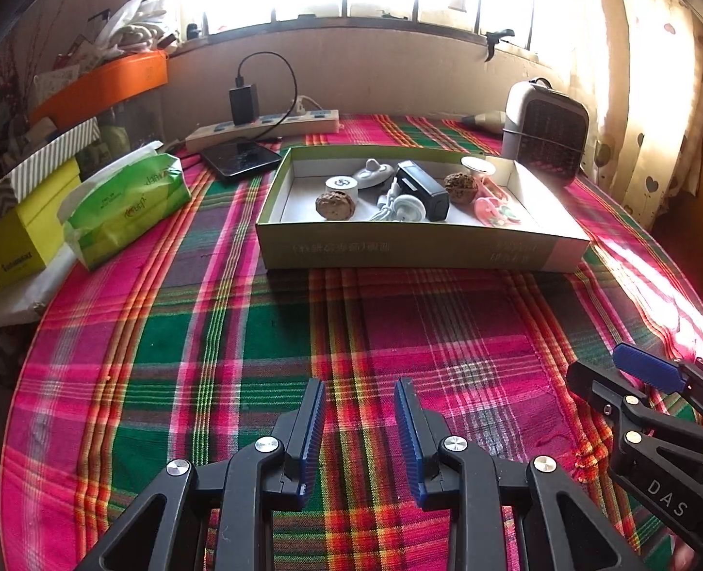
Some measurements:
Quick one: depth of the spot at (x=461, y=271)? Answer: I'd say 19.4 cm.
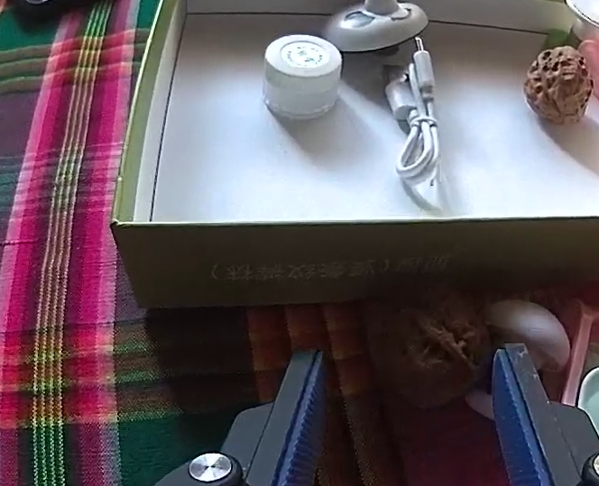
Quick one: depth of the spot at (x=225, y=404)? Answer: I'd say 13.4 cm.
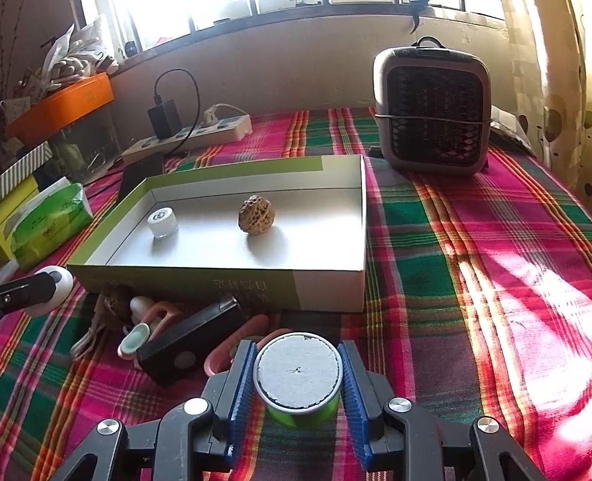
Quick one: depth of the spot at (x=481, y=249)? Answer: I'd say 19.5 cm.
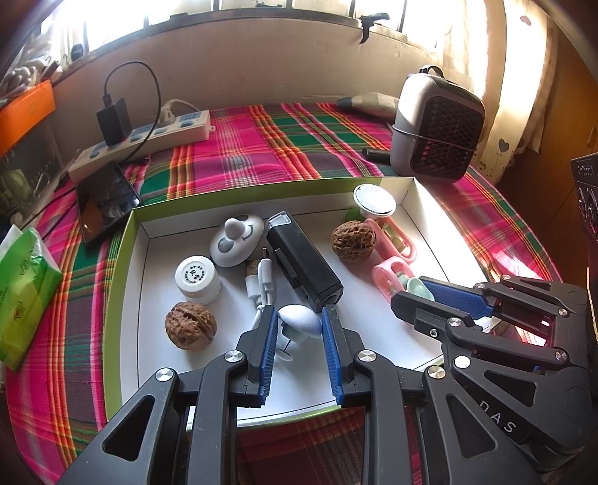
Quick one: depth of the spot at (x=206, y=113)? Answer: I'd say 28.6 cm.
